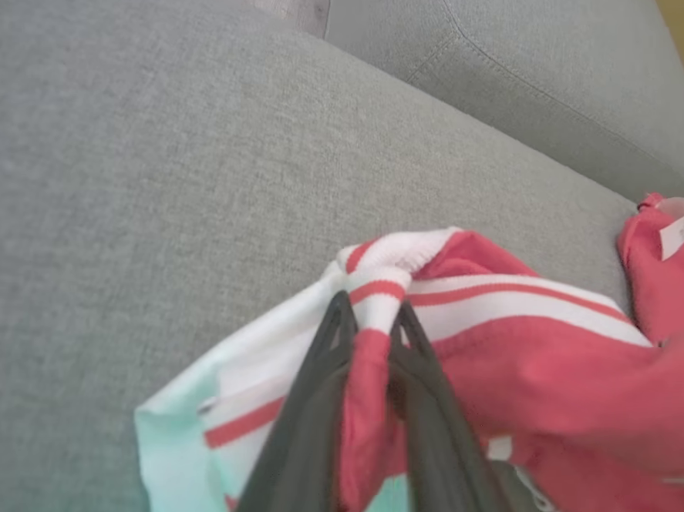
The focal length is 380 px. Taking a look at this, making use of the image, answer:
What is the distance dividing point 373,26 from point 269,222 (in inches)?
13.80

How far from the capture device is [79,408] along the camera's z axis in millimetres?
93

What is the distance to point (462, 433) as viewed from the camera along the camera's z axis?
2.37 inches

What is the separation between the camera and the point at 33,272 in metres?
0.101

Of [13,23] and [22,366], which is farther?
[13,23]

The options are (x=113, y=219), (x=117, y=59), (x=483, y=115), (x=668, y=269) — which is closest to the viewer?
(x=113, y=219)

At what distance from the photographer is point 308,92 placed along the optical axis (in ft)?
0.569

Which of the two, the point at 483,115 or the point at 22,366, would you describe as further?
the point at 483,115

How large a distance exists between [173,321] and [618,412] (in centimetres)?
11.3

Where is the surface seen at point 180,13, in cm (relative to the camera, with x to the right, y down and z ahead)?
(-6.8, -10.3, 16.5)

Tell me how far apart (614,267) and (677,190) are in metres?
0.391

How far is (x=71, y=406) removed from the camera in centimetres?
9.3

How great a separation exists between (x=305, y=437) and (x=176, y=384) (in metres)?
0.052

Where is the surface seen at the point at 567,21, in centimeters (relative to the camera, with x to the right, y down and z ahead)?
(23.8, -24.9, 38.2)

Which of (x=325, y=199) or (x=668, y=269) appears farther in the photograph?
(x=668, y=269)

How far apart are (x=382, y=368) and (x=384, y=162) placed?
4.63 inches

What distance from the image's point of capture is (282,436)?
61 millimetres

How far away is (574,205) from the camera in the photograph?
23.7 cm

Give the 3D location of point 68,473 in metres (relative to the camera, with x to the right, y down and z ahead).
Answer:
(-0.064, 0.051, 0.087)

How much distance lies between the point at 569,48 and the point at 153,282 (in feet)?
1.474

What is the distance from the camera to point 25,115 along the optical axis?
118 mm

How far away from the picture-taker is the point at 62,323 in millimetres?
99

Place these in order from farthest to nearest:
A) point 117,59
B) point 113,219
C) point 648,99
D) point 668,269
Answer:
point 648,99 → point 668,269 → point 117,59 → point 113,219
